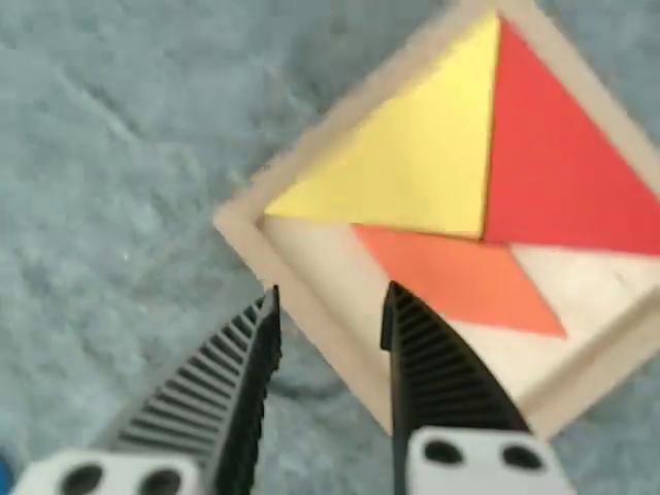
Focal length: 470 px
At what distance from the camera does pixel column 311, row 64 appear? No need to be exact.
Approximately 15 cm.

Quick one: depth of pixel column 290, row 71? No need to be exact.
Roughly 15 cm from the viewpoint.

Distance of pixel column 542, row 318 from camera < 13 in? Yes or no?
yes

